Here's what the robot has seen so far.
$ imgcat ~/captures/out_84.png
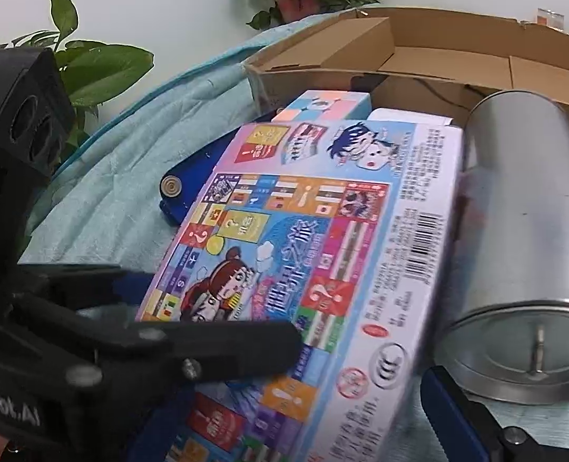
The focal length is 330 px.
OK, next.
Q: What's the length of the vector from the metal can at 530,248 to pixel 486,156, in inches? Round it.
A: Roughly 2 inches.
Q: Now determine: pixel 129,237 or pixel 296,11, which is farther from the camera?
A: Pixel 296,11.
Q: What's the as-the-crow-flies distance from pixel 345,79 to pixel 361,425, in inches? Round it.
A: Roughly 9 inches.
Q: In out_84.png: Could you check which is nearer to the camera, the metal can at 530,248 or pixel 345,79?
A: The metal can at 530,248.
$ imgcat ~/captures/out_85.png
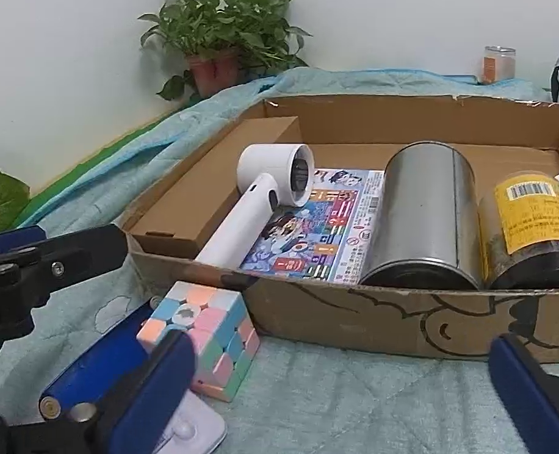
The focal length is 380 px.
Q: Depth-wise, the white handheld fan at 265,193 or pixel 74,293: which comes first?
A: The white handheld fan at 265,193.
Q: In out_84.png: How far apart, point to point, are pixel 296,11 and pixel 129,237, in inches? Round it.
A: Roughly 37 inches.
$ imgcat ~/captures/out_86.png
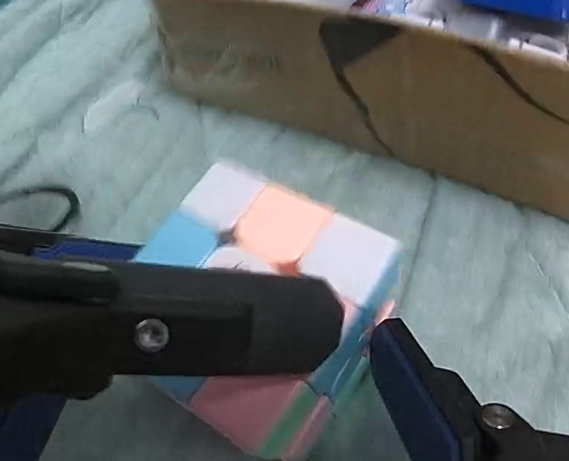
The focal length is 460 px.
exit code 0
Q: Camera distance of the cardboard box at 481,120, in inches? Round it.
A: Roughly 5 inches.
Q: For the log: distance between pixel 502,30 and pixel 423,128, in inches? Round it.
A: Roughly 2 inches.
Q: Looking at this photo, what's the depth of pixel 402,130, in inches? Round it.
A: Roughly 6 inches.
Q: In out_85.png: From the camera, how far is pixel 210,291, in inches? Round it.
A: Roughly 10 inches.
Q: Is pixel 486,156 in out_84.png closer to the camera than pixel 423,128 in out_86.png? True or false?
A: True.
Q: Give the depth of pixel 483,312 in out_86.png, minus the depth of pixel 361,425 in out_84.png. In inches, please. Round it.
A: 2 inches.
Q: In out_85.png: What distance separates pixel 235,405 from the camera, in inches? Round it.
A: Roughly 9 inches.
